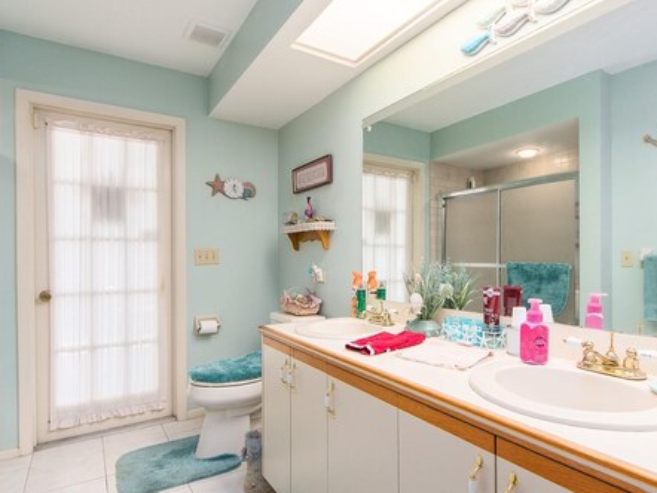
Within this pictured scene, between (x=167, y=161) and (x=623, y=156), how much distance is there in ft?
8.90

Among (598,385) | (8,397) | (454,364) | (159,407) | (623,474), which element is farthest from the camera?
(159,407)

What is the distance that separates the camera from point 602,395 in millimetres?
1004

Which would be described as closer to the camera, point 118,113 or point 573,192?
point 573,192

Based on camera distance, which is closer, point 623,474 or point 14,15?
point 623,474

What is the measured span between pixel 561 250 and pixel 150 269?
2541 mm

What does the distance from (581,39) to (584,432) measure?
3.56 ft

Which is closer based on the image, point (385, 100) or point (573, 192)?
point (573, 192)

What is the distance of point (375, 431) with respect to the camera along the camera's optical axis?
1234mm

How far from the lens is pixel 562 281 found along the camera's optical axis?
1274mm

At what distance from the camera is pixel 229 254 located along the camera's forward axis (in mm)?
3074

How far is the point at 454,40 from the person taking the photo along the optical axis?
1561 millimetres

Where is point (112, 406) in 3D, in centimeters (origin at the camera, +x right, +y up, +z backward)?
(-136, -101, -285)

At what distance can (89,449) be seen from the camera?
2623mm

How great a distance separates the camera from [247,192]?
3.11 meters

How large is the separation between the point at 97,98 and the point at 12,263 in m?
1.07

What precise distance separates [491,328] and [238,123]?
2.37 metres

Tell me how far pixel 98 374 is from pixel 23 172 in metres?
1.29

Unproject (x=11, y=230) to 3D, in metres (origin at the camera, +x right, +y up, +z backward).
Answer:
(-1.75, 0.09, -2.52)

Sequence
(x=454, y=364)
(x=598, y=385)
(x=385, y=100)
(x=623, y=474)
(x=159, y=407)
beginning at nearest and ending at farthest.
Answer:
(x=623, y=474) → (x=598, y=385) → (x=454, y=364) → (x=385, y=100) → (x=159, y=407)

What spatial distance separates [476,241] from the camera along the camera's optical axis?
1.60m

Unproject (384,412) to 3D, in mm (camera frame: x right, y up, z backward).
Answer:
(166, -472, -1196)

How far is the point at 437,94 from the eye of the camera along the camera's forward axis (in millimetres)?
1673
